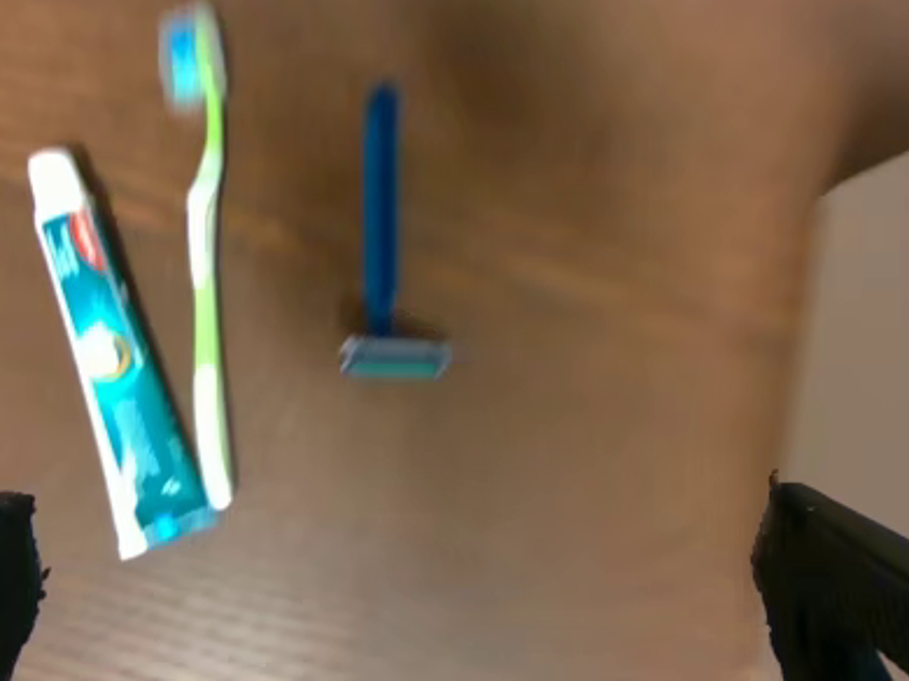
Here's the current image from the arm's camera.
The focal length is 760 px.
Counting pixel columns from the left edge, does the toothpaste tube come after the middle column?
no
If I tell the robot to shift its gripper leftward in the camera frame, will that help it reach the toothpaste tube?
yes
